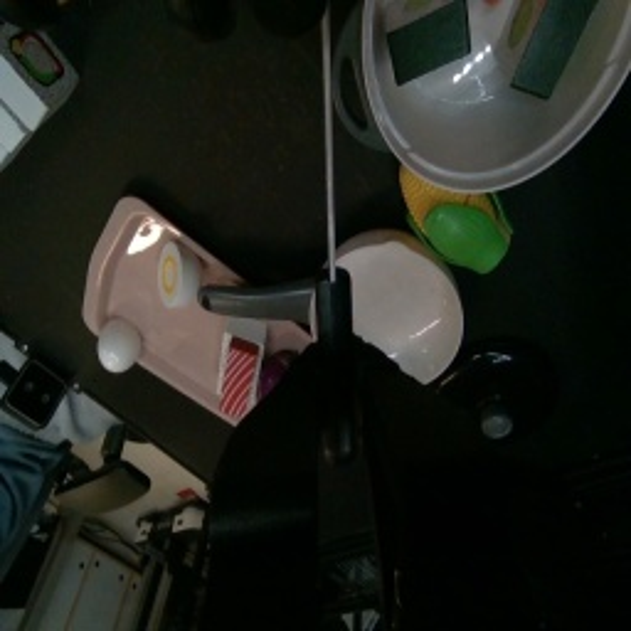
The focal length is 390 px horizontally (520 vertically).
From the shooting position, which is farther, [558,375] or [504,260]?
[558,375]

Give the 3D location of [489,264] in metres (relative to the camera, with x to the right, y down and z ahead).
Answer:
(0.112, -0.025, 0.248)

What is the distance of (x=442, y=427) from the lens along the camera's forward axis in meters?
0.083

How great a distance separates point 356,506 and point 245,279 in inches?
12.78

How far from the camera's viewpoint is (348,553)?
596mm

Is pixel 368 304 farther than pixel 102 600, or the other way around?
pixel 102 600

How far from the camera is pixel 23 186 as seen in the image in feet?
1.012

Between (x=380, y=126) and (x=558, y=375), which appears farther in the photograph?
(x=558, y=375)

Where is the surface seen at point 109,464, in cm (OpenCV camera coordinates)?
(-39.1, 21.1, 73.3)

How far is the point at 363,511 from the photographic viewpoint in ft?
1.765

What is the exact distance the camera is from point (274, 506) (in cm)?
7.2

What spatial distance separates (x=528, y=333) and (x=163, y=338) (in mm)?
332

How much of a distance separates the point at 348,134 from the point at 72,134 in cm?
20.0

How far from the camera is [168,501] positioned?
222.6 centimetres

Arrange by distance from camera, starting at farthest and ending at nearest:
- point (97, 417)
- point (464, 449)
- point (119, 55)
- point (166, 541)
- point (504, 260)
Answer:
point (166, 541)
point (97, 417)
point (504, 260)
point (119, 55)
point (464, 449)

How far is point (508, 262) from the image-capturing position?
28.9cm

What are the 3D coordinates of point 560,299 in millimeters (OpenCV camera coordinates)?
(192, -10, 300)

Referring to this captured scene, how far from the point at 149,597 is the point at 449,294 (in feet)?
9.146

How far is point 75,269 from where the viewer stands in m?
0.348

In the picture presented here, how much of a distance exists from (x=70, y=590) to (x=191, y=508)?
3.069ft

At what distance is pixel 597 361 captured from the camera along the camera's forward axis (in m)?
0.328

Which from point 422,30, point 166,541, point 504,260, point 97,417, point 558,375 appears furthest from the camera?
point 166,541

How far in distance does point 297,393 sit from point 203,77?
0.204 meters
